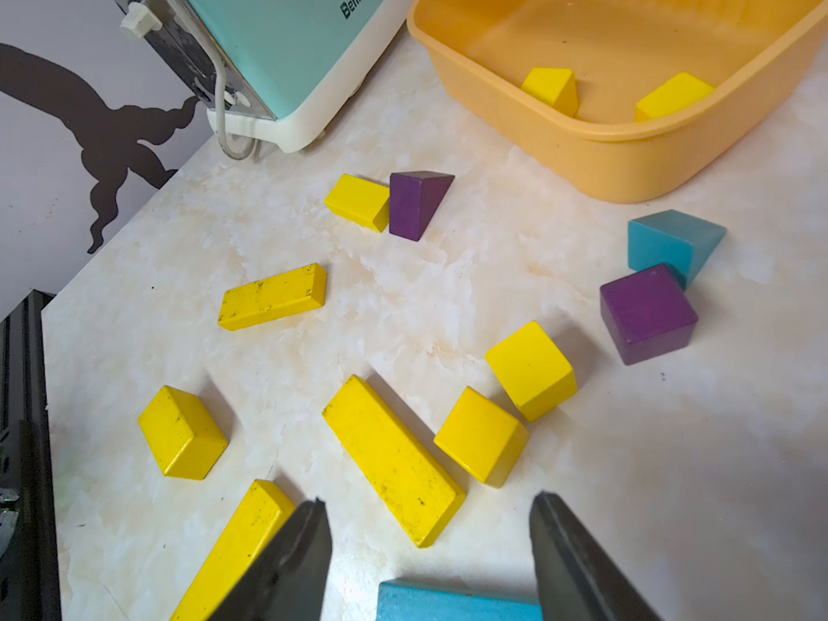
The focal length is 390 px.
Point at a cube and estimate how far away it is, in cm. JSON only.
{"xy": [532, 369], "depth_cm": 17.7}
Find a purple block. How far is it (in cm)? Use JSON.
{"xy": [417, 190], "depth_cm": 26.5}
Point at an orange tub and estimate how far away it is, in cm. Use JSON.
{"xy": [632, 27], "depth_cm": 28.0}
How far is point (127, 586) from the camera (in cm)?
24.7
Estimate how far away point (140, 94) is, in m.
0.48
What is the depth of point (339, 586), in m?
0.20
